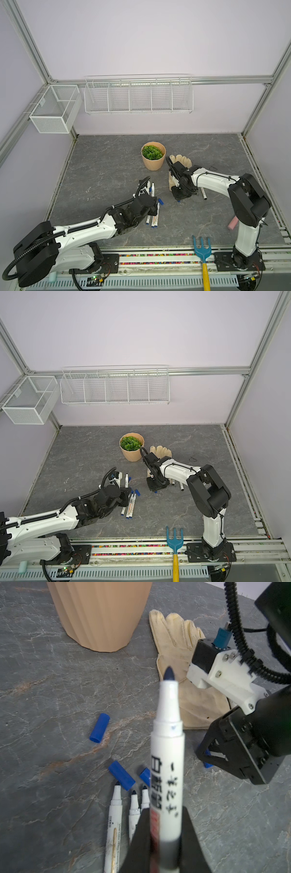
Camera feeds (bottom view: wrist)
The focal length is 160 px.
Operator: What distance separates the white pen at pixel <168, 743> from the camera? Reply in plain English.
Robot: Approximately 55 mm.
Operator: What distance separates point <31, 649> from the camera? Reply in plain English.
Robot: Approximately 234 mm.
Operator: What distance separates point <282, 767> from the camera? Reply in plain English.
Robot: Approximately 285 mm.
